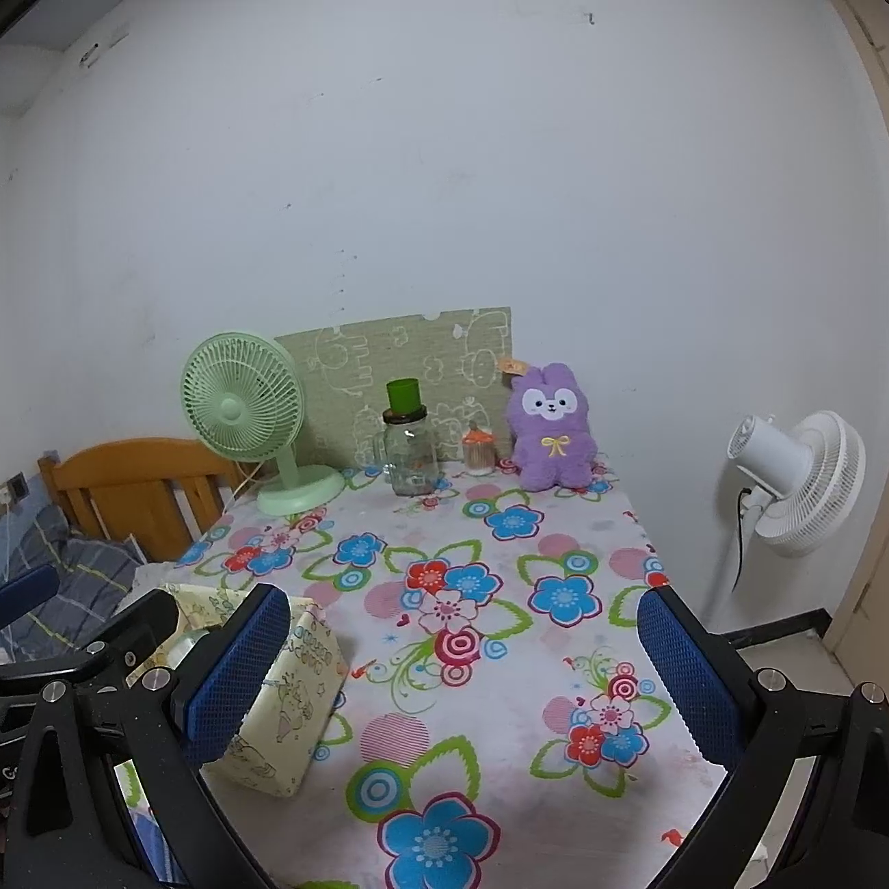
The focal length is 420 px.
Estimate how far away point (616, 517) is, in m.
0.575
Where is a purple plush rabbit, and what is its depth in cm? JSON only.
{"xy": [553, 431], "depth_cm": 65.7}
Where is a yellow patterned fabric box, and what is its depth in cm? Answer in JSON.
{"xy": [292, 705], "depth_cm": 25.9}
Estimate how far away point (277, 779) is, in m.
0.218
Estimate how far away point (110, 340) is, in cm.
74.6
